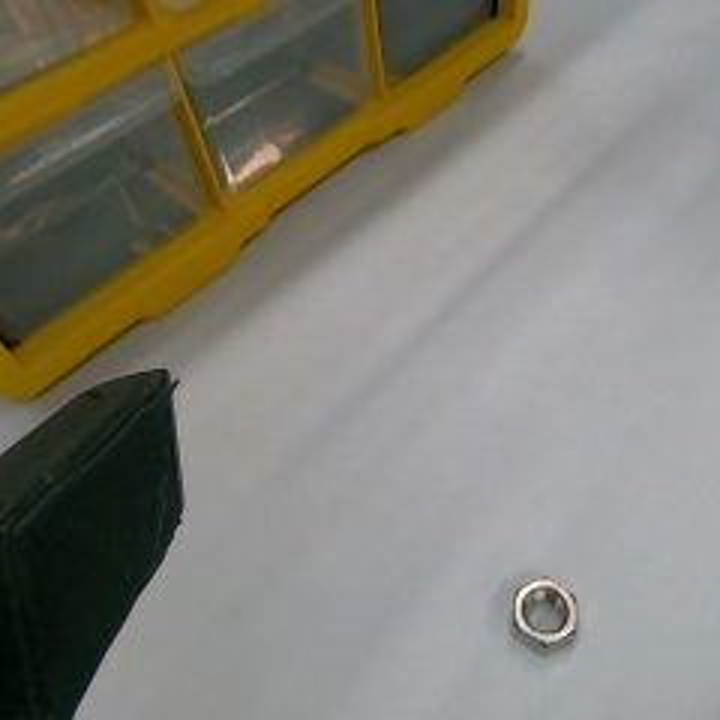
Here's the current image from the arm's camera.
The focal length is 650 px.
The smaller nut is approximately 21 mm in width.
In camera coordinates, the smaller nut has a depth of 225 mm.
